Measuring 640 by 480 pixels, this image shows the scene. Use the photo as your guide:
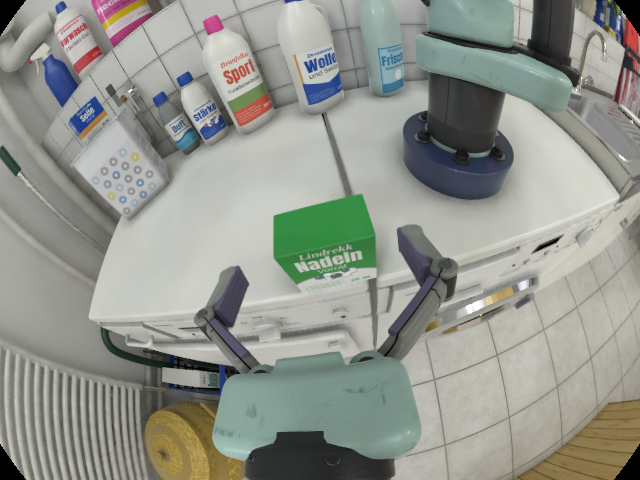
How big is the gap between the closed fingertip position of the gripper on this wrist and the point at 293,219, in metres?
0.07

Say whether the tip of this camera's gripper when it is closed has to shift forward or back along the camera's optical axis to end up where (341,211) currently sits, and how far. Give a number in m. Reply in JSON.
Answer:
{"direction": "forward", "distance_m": 0.054}

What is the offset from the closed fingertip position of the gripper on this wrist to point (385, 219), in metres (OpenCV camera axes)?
(0.080, -0.034, 0.136)

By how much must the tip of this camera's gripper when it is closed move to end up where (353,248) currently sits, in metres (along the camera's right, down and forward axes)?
(0.027, -0.003, 0.046)

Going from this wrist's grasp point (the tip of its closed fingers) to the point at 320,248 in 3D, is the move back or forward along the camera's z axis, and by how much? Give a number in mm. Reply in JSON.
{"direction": "forward", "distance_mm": 40}

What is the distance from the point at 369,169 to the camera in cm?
31.7

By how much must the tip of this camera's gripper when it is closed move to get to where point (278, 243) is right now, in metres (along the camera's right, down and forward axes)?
(-0.032, -0.007, 0.051)

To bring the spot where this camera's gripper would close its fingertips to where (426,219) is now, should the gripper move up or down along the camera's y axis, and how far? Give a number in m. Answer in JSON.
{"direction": "up", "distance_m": 0.034}

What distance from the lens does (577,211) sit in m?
0.19

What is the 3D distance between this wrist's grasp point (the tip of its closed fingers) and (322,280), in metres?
0.09

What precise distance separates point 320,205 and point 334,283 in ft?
0.27

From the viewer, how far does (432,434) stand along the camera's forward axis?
0.64 metres

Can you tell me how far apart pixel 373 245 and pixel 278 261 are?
0.248 feet

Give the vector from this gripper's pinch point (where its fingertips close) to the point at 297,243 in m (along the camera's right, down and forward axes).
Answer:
(-0.016, -0.007, 0.047)

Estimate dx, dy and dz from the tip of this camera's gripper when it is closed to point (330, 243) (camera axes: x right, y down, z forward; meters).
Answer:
(0.009, -0.007, 0.040)

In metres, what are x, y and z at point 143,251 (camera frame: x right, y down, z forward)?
(-0.341, 0.022, 0.350)

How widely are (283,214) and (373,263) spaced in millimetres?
91

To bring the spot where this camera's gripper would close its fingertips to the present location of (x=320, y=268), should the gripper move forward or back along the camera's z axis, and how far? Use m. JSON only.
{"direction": "forward", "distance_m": 0.066}

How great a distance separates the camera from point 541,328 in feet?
2.32

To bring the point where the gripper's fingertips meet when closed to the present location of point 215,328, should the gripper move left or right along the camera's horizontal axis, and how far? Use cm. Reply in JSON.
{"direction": "left", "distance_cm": 4.5}
